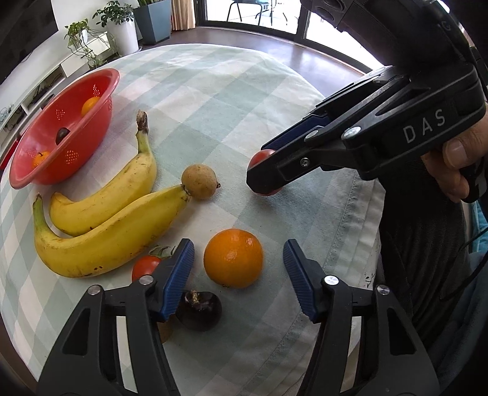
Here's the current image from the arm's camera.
Give me the range from the camera to the orange at pixel (232,256). Use centimeters. Leave out the unit.

10.1

Give me the range from the camera to the small yellow fruit at pixel (199,179). Use centimeters. Leave out the unit.

13.1

How much distance lies between the small yellow fruit at pixel (199,179) and the orange at pixel (232,256), point to point? Use centimeters. Leave out the unit.

6.0

Estimate the orange at pixel (232,256)'s real width, not how big it looks in the image. Use centimeters. Leave out the unit.

3.5

